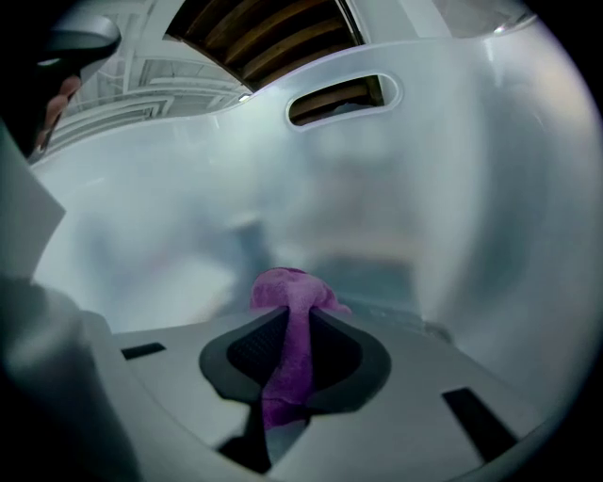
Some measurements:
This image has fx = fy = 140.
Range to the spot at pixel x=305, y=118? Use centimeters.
174.7 cm.
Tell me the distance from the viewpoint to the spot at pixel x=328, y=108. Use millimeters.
1517 mm.
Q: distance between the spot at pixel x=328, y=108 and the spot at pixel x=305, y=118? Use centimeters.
37.7 cm.
